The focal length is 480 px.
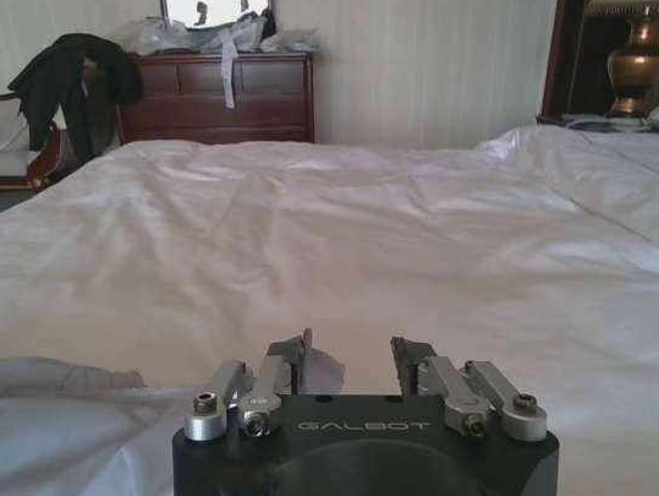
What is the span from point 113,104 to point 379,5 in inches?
69.57

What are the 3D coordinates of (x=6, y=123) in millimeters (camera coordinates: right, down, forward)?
(-2134, -826, 3105)

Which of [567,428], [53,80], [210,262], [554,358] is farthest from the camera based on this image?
[53,80]

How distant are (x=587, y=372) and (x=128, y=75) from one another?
111.05 inches

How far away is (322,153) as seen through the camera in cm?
128.7

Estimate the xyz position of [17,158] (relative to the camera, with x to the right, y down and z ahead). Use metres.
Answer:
(-1.713, -0.491, 2.584)

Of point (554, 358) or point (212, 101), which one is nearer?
point (554, 358)

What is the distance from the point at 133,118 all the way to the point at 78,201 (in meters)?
2.141

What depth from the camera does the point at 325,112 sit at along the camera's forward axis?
3299mm

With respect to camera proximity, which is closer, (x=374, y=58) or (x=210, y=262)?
(x=210, y=262)

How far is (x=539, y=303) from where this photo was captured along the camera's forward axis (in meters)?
0.514

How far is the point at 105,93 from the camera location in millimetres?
2635

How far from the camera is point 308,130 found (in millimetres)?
2852

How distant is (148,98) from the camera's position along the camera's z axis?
2.759 meters

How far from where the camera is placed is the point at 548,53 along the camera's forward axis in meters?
3.184

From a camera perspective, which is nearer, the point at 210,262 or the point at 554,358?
the point at 554,358

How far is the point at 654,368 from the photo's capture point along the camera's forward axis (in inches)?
16.00

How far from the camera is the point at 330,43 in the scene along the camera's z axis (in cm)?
313.4

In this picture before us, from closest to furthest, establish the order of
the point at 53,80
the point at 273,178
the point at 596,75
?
the point at 273,178
the point at 53,80
the point at 596,75

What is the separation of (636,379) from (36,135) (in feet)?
9.520

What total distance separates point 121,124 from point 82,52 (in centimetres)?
48.1

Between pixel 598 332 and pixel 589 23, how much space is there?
10.514 feet

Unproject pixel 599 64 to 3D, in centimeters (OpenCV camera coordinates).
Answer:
(170.6, -116.0, 300.0)
